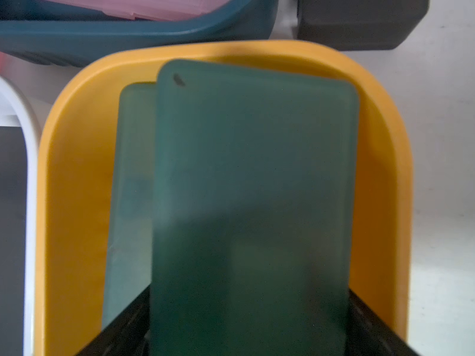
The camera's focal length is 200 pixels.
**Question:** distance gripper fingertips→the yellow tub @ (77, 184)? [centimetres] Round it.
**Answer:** 10 centimetres

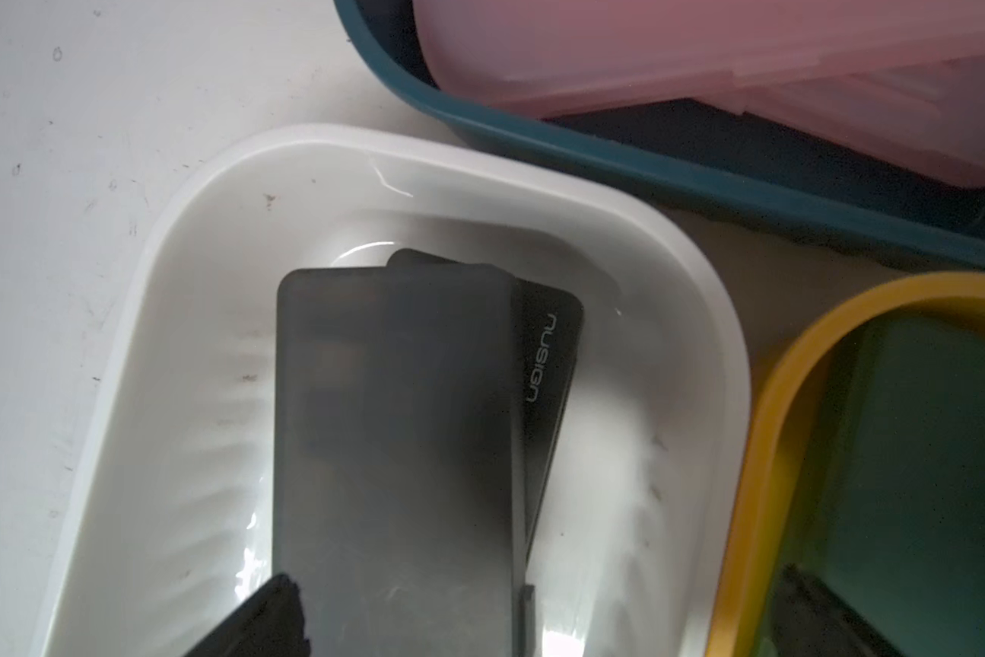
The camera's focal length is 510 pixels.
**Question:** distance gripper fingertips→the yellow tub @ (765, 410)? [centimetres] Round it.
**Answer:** 7 centimetres

